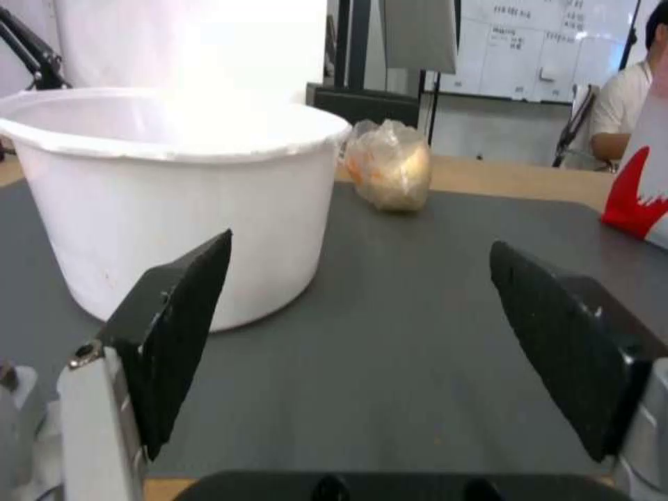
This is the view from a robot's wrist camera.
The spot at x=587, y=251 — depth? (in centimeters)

37.1 centimeters

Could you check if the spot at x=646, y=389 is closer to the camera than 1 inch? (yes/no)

No

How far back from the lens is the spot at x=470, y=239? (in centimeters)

35.9 centimeters

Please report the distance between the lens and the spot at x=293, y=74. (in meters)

0.733 meters

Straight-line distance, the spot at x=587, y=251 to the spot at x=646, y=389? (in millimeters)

369 millimeters

